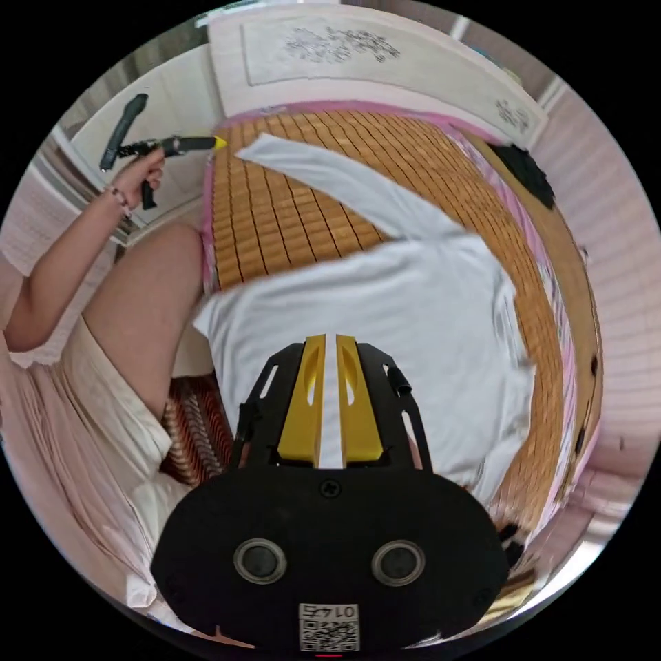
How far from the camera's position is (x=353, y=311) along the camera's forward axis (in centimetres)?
27.6

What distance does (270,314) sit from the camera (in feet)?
0.857

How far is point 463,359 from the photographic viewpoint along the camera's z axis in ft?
0.950

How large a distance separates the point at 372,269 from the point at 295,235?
13.9cm

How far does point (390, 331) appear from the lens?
279 mm

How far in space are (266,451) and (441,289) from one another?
345 millimetres

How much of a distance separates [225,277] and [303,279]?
12.6cm

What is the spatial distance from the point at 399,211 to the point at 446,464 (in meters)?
0.478

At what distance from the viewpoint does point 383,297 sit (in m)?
0.285

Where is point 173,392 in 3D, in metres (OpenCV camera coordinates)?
(-0.277, 0.099, 0.261)

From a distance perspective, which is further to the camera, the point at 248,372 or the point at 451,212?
the point at 451,212

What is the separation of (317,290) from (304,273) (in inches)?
1.31

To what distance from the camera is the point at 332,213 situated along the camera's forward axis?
30.7cm

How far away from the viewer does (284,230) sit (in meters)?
0.291

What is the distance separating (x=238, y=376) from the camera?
0.809ft

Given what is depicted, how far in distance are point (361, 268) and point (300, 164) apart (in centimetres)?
29.3

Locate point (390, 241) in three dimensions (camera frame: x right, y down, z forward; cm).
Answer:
(10.3, -16.6, 30.6)

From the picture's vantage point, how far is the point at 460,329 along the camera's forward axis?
29.6 centimetres

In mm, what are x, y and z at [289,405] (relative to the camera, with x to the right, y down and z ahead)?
(-17, 28, 74)
